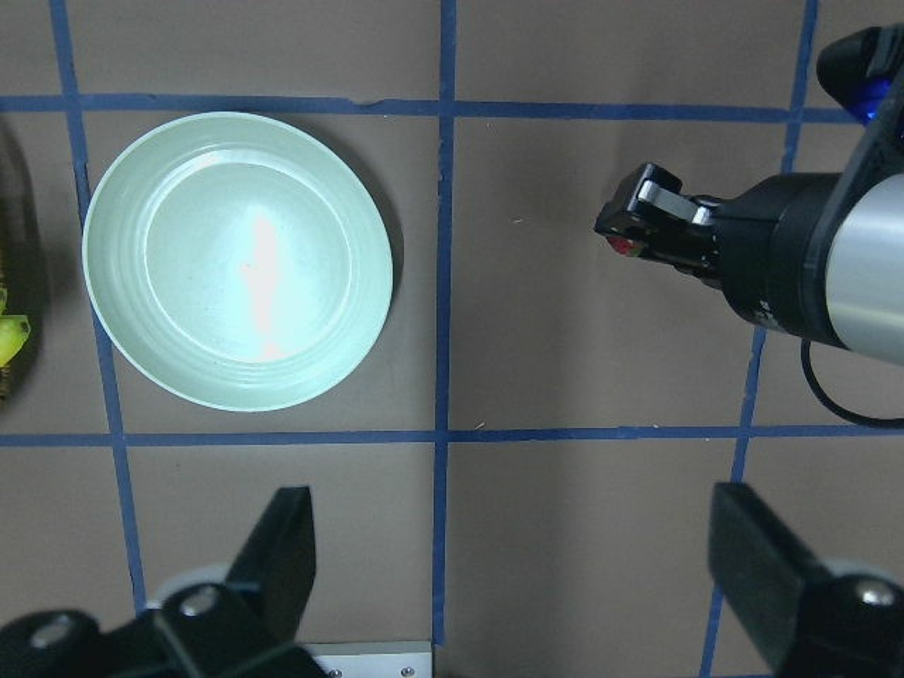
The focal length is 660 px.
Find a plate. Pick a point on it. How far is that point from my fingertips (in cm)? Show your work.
Where the fingertips would meet: at (510, 497), depth ≈ 15.9 cm
Plate: at (238, 262), depth ≈ 44.7 cm
Forward = object depth - fingertip depth = 44.7 - 15.9 = 28.8 cm
Right of the fingertips ≈ -16.4 cm
Down from the fingertips ≈ -9.0 cm
Straight-line distance = √(forward² + right² + down²) = √(28.8² + (-16.4)² + (-9.0)²) = 34.3 cm
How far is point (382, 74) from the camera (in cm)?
42.7
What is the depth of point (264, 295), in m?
0.455
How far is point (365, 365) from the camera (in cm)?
48.2
